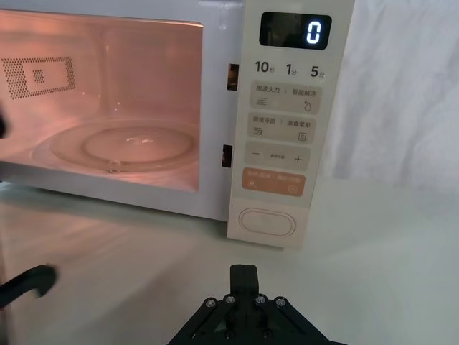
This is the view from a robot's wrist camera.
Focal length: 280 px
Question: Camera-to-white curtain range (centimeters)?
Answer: 53.3

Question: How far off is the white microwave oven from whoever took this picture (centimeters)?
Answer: 25.5

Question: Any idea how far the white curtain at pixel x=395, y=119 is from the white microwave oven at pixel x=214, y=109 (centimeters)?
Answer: 43.4

